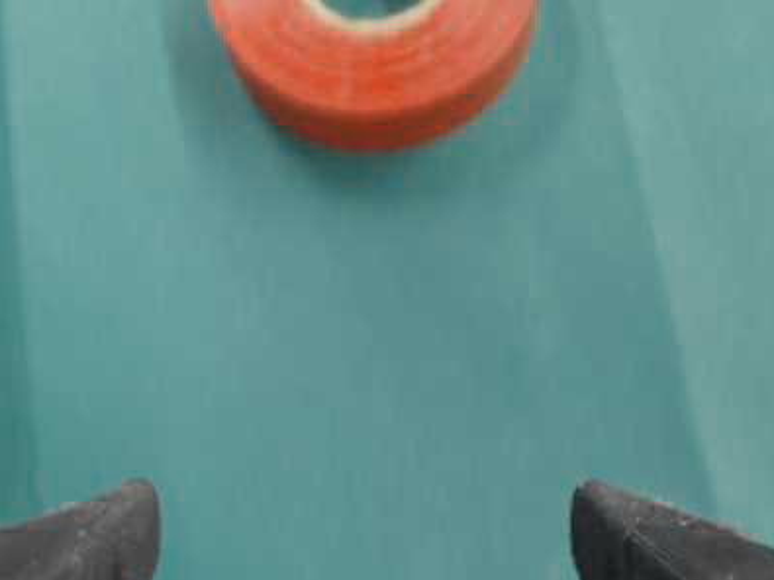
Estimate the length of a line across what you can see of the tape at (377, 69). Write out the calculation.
Physical size: about 6.0 cm
Opposite edges: (240, 76), (514, 76)
Size in pixels = 514 - 240 = 274 px
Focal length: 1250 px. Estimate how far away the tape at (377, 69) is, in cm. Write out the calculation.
Distance from the camera = focal length * physical size / size in pixels = 1250 * 6.0 / 274 = 27.4 cm
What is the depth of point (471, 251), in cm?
27.5
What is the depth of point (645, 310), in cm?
26.8
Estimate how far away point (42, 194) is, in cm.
28.6
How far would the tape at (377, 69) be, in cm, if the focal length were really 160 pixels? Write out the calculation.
Distance from the camera = focal length * physical size / size in pixels = 160 * 6.0 / 274 = 3.5 cm
